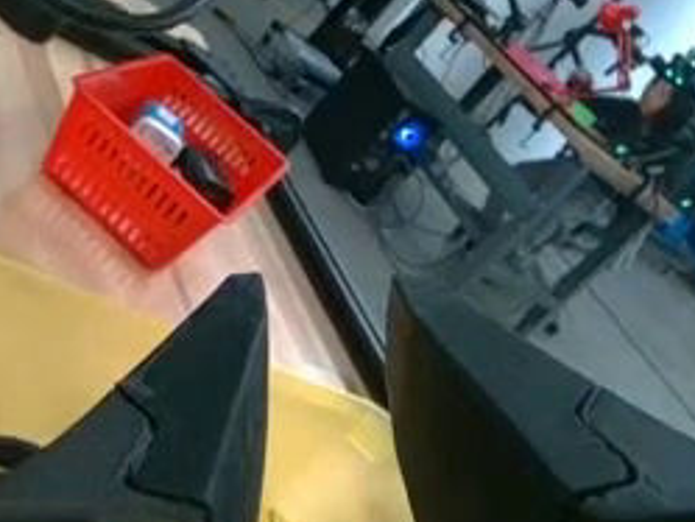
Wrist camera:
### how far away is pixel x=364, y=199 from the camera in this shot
370.7 centimetres

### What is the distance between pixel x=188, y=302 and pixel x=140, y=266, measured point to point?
3.4 centimetres

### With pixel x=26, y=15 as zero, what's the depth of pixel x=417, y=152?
305.5 centimetres

